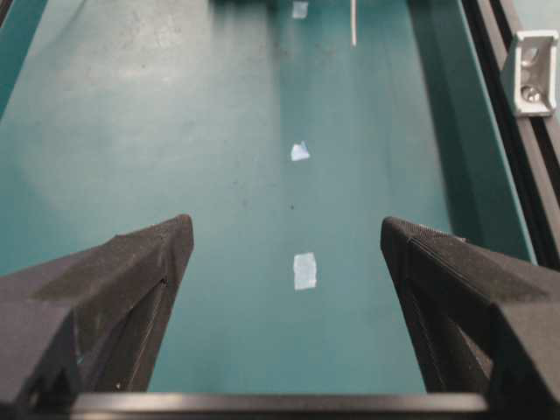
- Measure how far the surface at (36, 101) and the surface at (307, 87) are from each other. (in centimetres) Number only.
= 16
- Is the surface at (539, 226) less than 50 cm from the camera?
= Yep.
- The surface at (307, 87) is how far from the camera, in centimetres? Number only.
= 33
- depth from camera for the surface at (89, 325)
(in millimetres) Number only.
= 102
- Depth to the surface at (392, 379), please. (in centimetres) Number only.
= 23
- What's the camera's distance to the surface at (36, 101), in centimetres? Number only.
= 34
